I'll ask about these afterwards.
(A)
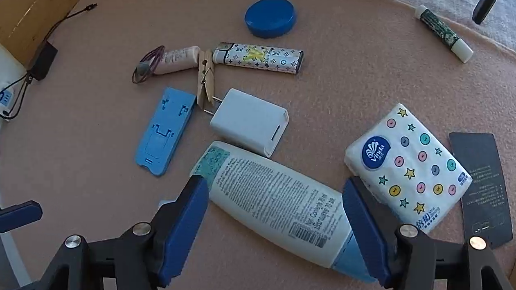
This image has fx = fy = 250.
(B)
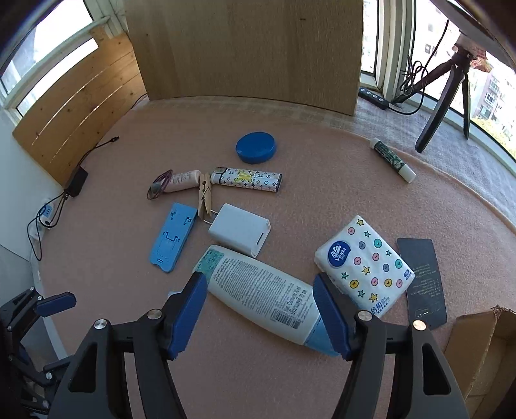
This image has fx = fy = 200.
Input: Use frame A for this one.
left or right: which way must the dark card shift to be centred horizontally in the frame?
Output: Left
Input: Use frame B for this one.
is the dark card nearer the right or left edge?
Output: Right
